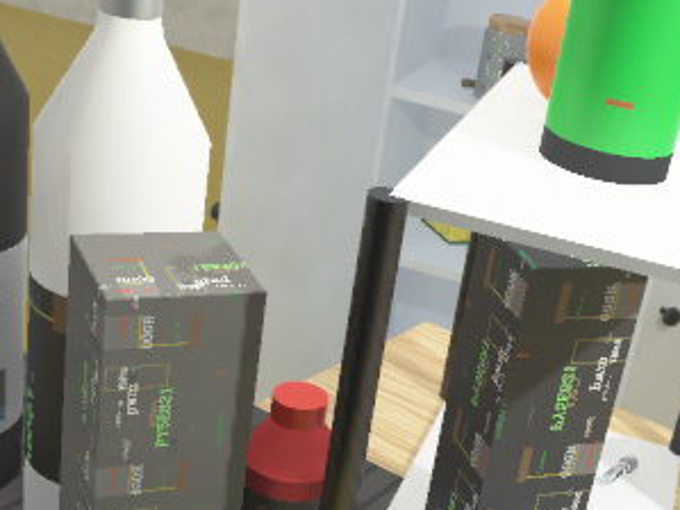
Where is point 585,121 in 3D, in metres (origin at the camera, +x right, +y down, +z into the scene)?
(0.122, -0.066, 0.598)

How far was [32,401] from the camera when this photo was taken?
681mm

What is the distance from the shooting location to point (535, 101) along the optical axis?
0.730 meters

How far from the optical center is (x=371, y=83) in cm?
188.1

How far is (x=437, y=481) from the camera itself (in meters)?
0.709

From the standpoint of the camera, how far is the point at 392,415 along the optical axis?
88.4 centimetres

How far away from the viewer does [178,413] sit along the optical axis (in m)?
0.586

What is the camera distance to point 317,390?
0.655 m

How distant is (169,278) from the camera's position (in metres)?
0.575

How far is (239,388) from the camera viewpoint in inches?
23.38

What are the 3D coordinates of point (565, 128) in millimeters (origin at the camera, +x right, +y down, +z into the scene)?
(113, -64, 608)

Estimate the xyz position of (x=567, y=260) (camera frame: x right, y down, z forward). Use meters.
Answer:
(0.116, 0.003, 0.613)
